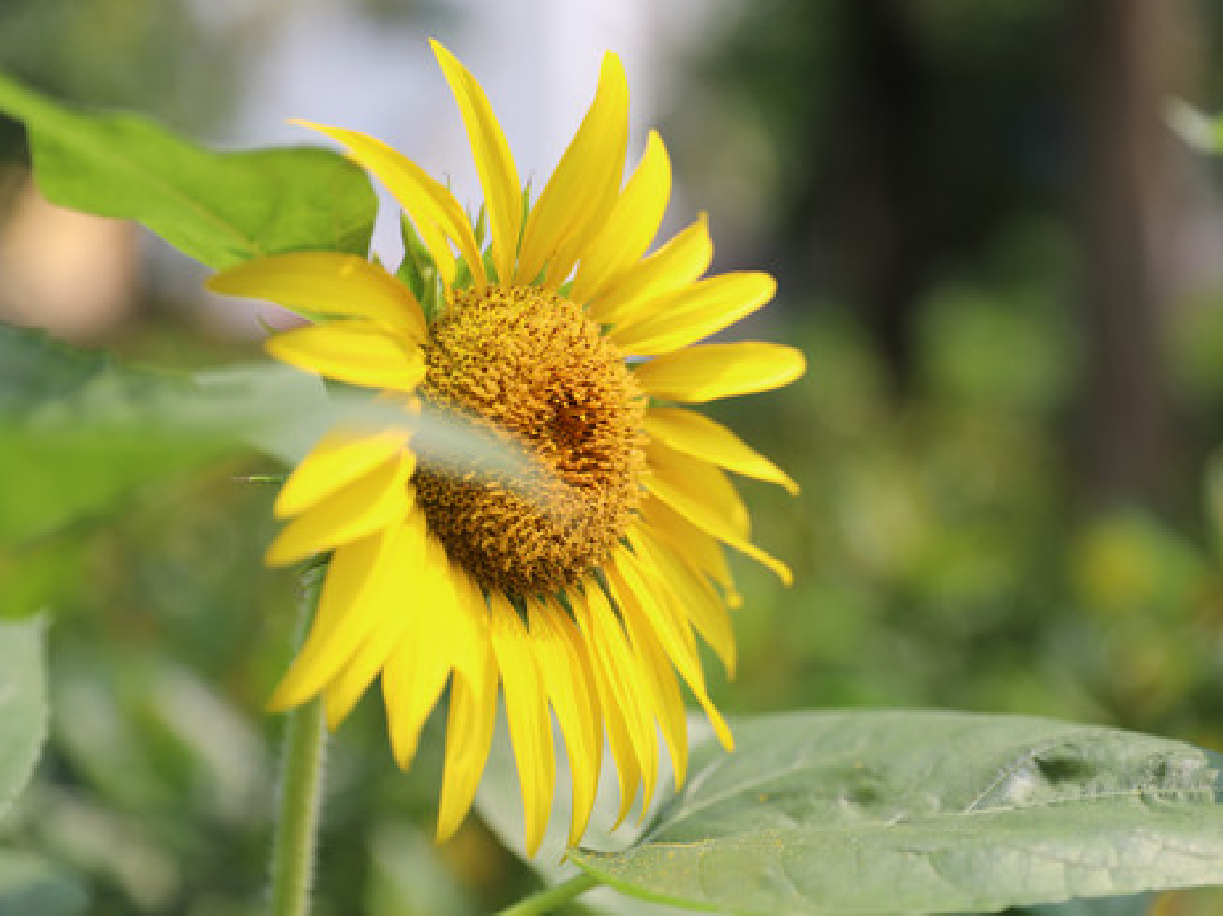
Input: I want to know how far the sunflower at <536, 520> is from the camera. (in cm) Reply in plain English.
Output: The distance from the camera to the sunflower at <536, 520> is 41.1 centimetres.
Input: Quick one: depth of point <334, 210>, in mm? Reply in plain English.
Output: Along the camera's viewing axis, point <334, 210> is 379 millimetres out.
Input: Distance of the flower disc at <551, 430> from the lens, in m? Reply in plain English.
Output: The flower disc at <551, 430> has a depth from the camera of 0.424 metres.
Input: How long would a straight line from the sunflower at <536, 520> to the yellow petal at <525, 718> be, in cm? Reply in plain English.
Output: Between the sunflower at <536, 520> and the yellow petal at <525, 718>, the distance is 4.3 centimetres.
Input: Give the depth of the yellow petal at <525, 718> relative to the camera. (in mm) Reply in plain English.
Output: In this image, the depth of the yellow petal at <525, 718> is roughly 389 millimetres.
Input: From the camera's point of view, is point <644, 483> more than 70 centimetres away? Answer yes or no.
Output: No
